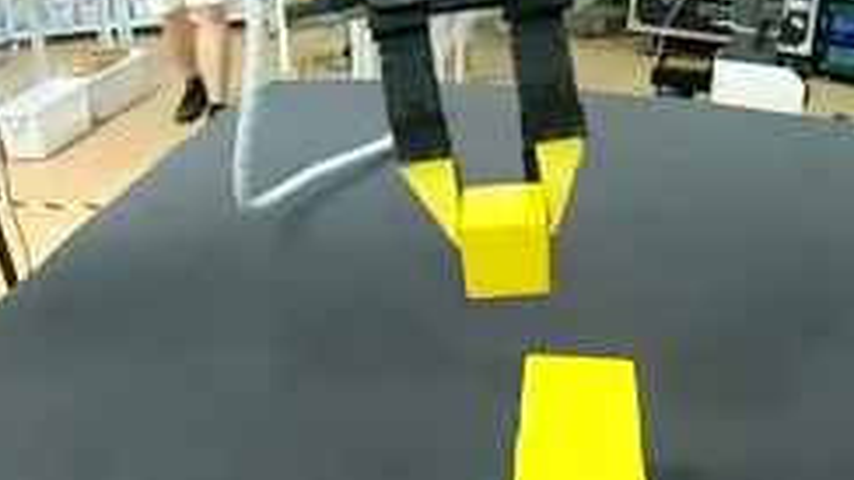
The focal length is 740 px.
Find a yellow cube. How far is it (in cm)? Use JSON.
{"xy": [502, 215], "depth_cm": 26.5}
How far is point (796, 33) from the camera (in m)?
3.564
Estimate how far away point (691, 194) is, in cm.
50.2
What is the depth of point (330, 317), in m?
0.369
